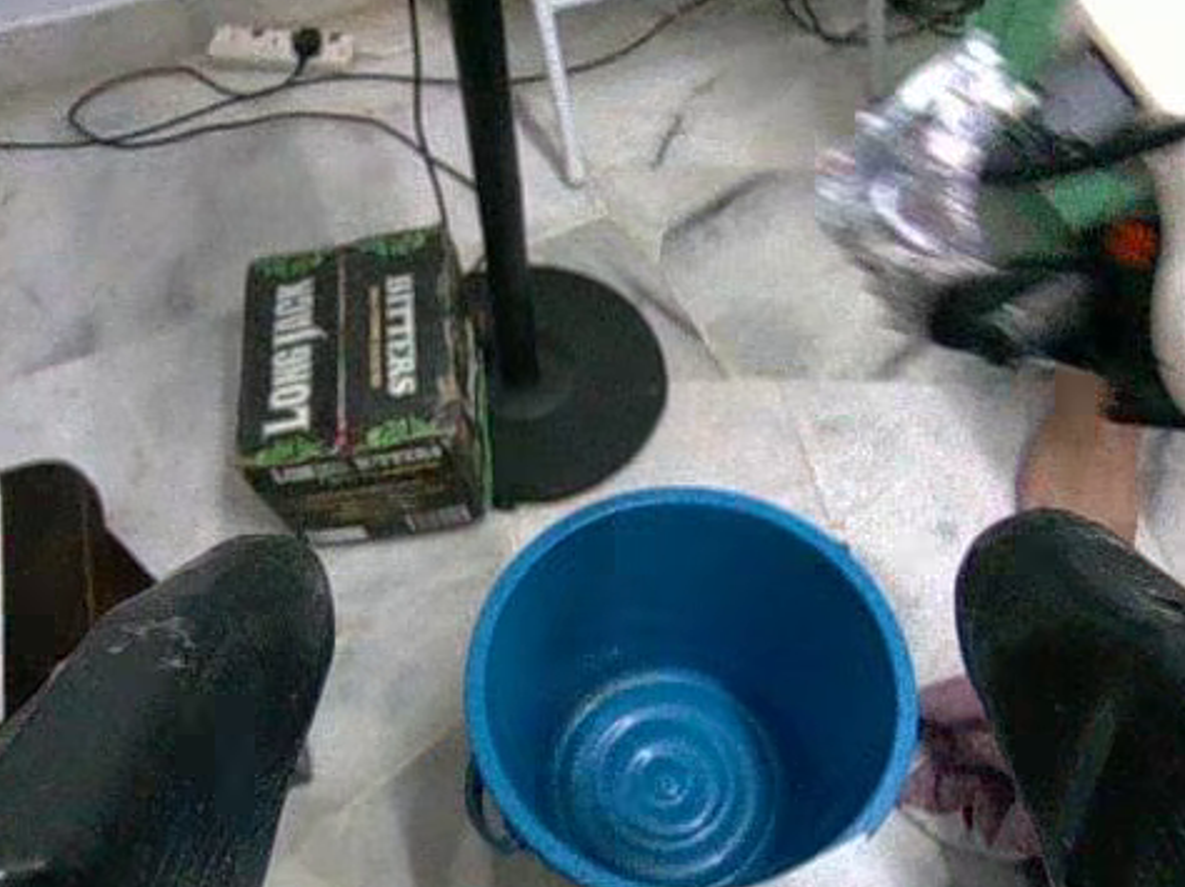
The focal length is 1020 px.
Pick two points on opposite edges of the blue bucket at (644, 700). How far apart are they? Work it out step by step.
True size ≈ 27.0 cm
Edges: (466, 700), (913, 700)
Size in the image = 913 - 466 = 447 px
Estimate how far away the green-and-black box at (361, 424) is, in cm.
89.3
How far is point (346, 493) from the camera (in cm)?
84.9
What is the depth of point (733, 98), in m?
1.197
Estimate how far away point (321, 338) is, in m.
0.856
